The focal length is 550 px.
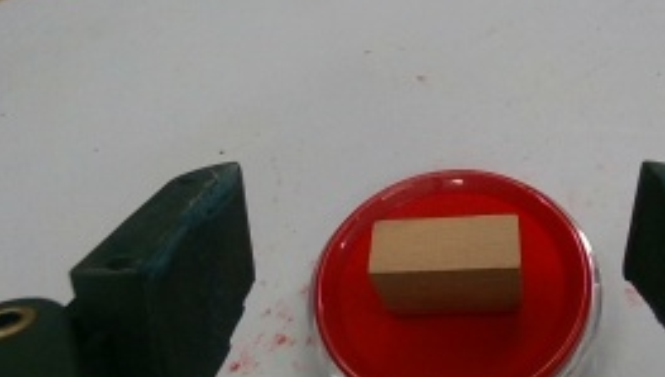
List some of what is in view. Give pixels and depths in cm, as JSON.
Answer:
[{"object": "wooden block", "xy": [446, 264], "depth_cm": 12.4}, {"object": "dish", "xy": [456, 368], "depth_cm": 13.1}]

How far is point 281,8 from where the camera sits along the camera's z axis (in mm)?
284

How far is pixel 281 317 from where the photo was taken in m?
0.171

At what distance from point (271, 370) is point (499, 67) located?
0.142m

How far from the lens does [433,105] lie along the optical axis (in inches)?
8.31

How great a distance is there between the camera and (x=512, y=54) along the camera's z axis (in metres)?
0.217

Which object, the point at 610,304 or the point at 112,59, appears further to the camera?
the point at 112,59

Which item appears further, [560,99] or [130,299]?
[560,99]

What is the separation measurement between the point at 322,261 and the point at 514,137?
8.3cm

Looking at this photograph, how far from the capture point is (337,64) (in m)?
0.243

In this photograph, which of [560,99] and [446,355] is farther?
[560,99]

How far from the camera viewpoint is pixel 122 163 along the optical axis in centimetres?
24.0

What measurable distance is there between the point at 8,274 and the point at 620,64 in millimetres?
240

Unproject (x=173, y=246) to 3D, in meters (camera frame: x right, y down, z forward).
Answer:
(-0.022, 0.008, 0.081)

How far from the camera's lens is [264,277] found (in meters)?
0.183

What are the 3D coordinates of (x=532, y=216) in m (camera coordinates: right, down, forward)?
(0.057, 0.008, 0.151)

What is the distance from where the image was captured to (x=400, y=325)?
0.143 m

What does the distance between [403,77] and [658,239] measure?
0.151 meters
